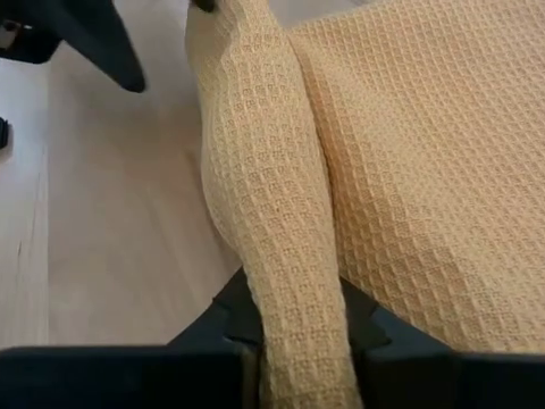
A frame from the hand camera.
### Left or right of the gripper: the waffle cloth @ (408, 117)? Tell me briefly.
Right, judging by the image.

### The waffle cloth relative to the end effector axis, up/down, as seen from the wrist camera? Tell me briefly.
You need 3.8 cm up.

### What's the camera depth reading for the waffle cloth? Tell me briefly.
That's 14.2 cm.

